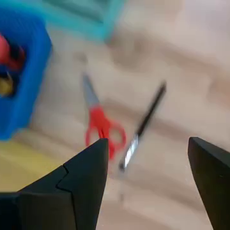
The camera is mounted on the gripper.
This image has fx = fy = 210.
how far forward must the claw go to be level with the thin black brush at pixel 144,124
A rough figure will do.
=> 0.17 m.
